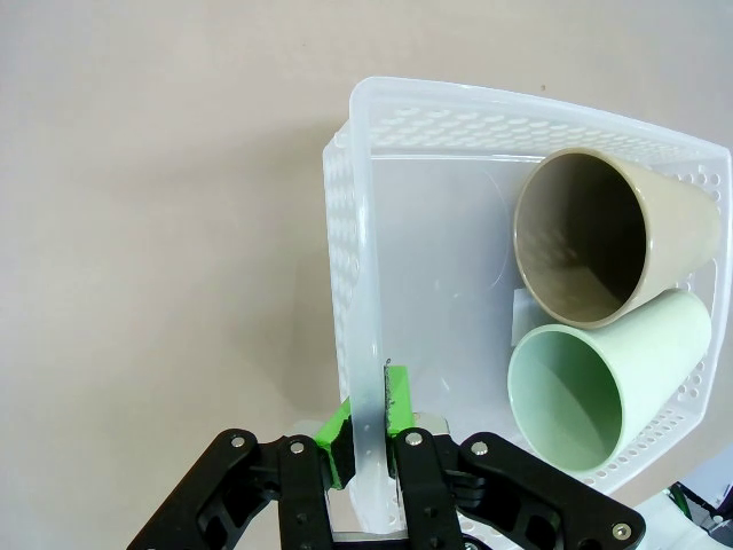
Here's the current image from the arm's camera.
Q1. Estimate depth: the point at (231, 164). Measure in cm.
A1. 21.4 centimetres

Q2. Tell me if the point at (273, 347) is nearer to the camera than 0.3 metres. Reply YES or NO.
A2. YES

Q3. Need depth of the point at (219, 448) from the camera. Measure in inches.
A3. 4.0 inches

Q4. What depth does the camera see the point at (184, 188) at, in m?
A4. 0.212 metres

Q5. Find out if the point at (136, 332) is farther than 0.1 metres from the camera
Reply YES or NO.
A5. YES

